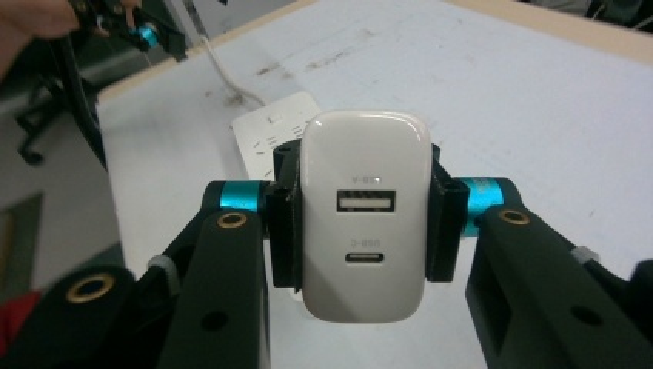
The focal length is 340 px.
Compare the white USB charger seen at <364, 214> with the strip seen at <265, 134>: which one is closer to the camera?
The white USB charger
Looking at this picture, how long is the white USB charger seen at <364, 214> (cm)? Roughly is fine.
~6 centimetres
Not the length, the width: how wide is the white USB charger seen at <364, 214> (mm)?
~34 millimetres
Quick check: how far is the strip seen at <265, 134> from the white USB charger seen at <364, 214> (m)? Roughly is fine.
~0.24 metres
